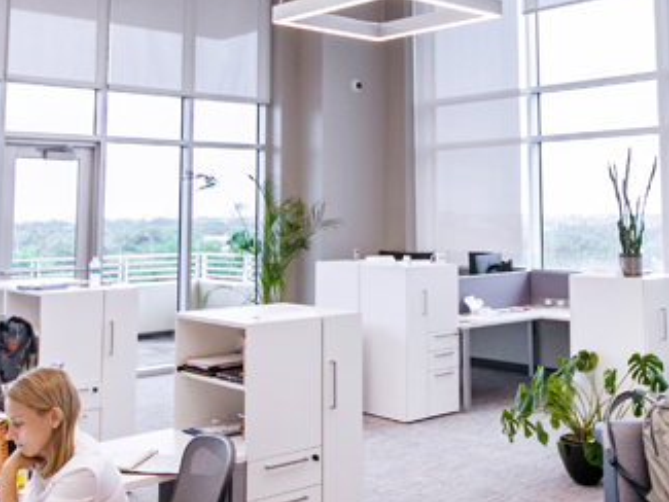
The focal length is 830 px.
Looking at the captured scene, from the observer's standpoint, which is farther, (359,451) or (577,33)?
(577,33)

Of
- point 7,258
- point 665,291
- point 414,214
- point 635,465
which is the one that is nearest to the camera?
point 635,465

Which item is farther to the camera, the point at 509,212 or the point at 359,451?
the point at 509,212

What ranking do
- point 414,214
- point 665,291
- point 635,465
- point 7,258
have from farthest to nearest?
point 414,214
point 7,258
point 665,291
point 635,465

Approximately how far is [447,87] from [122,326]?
4.80 meters

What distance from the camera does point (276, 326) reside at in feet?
9.99

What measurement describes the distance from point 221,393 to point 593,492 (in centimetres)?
225

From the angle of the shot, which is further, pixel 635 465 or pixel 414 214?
pixel 414 214

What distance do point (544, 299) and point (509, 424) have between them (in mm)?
3249

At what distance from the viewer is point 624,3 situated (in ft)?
24.1

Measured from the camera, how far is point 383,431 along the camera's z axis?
5.89 metres

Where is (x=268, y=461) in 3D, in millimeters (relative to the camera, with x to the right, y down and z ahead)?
(-219, 744, 3038)

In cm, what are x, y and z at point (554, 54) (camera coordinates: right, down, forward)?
(218, -194, 793)

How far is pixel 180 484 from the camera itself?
2620 mm

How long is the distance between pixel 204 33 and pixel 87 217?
2154 mm

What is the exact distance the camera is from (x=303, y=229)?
8.65m

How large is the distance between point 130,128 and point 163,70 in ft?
2.12

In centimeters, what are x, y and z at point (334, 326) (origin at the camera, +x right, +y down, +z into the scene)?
(1, 28, 323)

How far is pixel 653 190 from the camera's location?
708 centimetres

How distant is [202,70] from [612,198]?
4.16m

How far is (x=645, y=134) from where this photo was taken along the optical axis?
7198 mm

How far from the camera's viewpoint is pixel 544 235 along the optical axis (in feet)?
26.4

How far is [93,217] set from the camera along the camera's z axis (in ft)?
25.6
